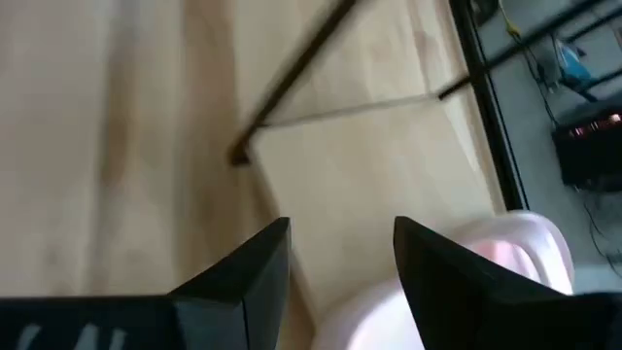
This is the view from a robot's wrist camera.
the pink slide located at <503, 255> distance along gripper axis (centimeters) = 9
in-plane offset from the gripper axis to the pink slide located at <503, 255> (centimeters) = right 12 / down 8
